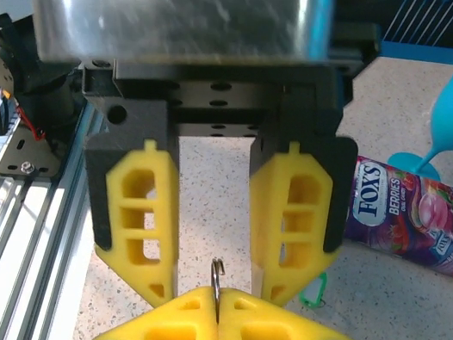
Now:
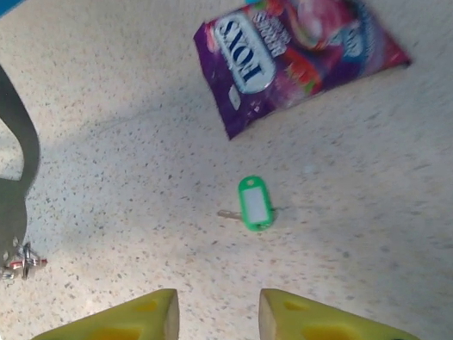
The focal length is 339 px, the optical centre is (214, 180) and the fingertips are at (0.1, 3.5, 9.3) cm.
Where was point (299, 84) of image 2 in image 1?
[391, 240]
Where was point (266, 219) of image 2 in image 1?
[314, 302]
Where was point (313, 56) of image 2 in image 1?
[413, 231]
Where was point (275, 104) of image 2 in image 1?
[367, 239]
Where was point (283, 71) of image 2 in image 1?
[388, 225]
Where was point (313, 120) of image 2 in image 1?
[382, 268]
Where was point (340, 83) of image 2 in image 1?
[416, 261]
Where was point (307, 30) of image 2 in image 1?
[420, 213]
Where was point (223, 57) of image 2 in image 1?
[356, 184]
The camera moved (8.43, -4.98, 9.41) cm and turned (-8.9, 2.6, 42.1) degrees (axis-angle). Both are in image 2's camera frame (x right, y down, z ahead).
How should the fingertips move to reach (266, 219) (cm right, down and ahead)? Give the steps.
In image 1: (314, 302)
Lens distortion: small
With the camera's turn undone = (314, 302) rotated by (8.9, -2.6, -42.1) degrees = (332, 160)
Shift in x = 332 - 266 = 66 px
Pixels from centre = 332 - 214 = 118 px
Depth = (focal length × move right - pixels from centre × move ahead) / shift = (339 × 8.43 - 118 × 9.41) / 66 = (2857.77 - 1110.38) / 66 = 1747.39 / 66 = 26.5 cm
Right of the camera = (x - centre x) × depth / focal length = (266 - 214) × 26.5 / 339 = 4.1 cm
Down from the camera = (y - centre y) × depth / focal length = (219 - 180) × 26.5 / 339 = 3.0 cm
From the fingertips = (right, down, depth) - fingertips = (4.1, 3.0, 26.5) - (0.1, 3.5, 9.3) = (4.0, -0.5, 17.2) cm
Is that point where the fingertips would close? no
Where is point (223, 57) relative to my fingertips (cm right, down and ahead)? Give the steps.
In image 1: (356, 184)
Lens distortion: small
With the camera's turn undone = (356, 184) rotated by (8.9, -2.6, -42.1) degrees = (291, 43)
Shift in x = 291 - 223 = 68 px
Pixels from centre = 291 - 214 = 77 px
Depth = (focal length × move right - pixels from centre × move ahead) / shift = (339 × 8.43 - 77 × 9.41) / 68 = (2857.77 - 724.57) / 68 = 2133.2 / 68 = 31.4 cm
Right of the camera ≈ 0.9 cm
Down from the camera ≈ -11.6 cm
From the fingertips = (right, down, depth) - fingertips = (0.9, -11.6, 31.4) - (0.1, 3.5, 9.3) = (0.8, -15.1, 22.1) cm
Is that point where the fingertips would close? no
